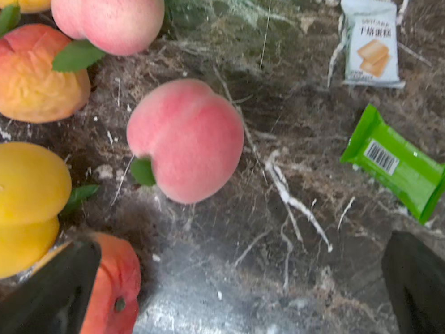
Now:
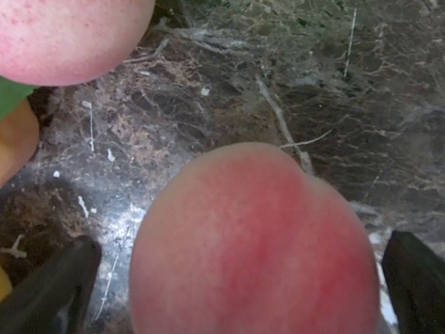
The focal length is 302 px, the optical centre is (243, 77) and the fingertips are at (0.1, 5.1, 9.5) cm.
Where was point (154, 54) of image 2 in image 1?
[158, 54]
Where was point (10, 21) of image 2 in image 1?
[109, 16]
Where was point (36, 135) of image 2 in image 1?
[88, 94]
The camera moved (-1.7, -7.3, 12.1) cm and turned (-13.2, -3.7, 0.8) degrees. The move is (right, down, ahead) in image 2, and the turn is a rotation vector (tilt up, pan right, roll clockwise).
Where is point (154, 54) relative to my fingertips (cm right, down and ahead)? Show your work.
In image 1: (158, 54)
Lens distortion: small
Without the rotation = (158, 54) rotated by (13.2, 3.7, -0.8) degrees = (175, -16)
Disparity in y = -16 - 54 = -70 px
Pixels from centre = -16 - 77 = -93 px
Depth = (focal length * move down - pixels from centre * move ahead) / disparity = (302 * (-7.3) - (-93) * 12.1) / (-70) = (-2204.6 - (-1125.3)) / (-70) = -1079.3 / (-70) = 15.4 cm
Right of the camera ~ -4.5 cm
Down from the camera ~ -1.0 cm
From the fingertips = (right, down, depth) - fingertips = (-4.5, -1.0, 15.4) - (0.1, 5.1, 9.5) = (-4.6, -6.1, 5.9) cm
Between the fingers? no
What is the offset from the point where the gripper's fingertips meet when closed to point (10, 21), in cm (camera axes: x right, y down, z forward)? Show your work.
In image 1: (109, 16)
Lens distortion: small
Without the rotation = (109, 16) rotated by (13.2, 3.7, -0.8) degrees = (121, -57)
Disparity in x = 121 - 10 = 111 px
Pixels from centre = 121 - 243 = -122 px
Depth = (focal length * move right - pixels from centre * move ahead) / disparity = (302 * (-1.7) - (-122) * 12.1) / 111 = (-513.4 - (-1476.2)) / 111 = 962.8 / 111 = 8.7 cm
Right of the camera = (x - centre x) * depth / focal length = (10 - 243) * 8.7 / 302 = -6.7 cm
Down from the camera = (y - centre y) * depth / focal length = (21 - 77) * 8.7 / 302 = -1.6 cm
From the fingertips = (right, down, depth) - fingertips = (-6.7, -1.6, 8.7) - (0.1, 5.1, 9.5) = (-6.8, -6.7, -0.8) cm
Between the fingers? no
